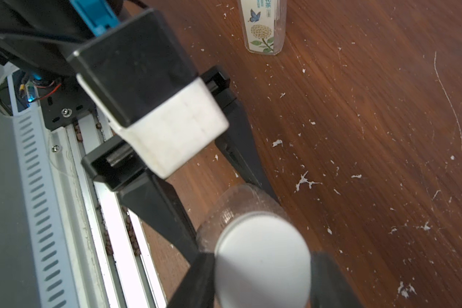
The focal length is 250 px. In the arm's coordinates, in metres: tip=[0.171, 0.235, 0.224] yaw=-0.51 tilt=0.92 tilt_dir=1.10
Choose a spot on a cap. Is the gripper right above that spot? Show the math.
Cap: at (263, 280)
Spot straight below the gripper: (253, 266)
Offset right in the image ≈ 0.004 m
Offset up in the image ≈ -0.005 m
Image right, in the arm's axes = (cos(yaw), sin(yaw)) = (cos(-0.51), sin(-0.51)) = (0.873, -0.488)
Image up, in the arm's axes = (-sin(yaw), cos(yaw)) = (0.488, 0.873)
Move = offset right × image right + offset up × image up = 0.004 × (0.873, -0.488) + (-0.005) × (0.488, 0.873) = (0.001, -0.006) m
New position = tip + move = (0.171, 0.235) + (0.001, -0.006) = (0.172, 0.229) m
Length of the move = √(0.001² + (-0.006)²) = 0.006 m
Lined up (within 0.02 m)? 0.006 < 0.02, so yes
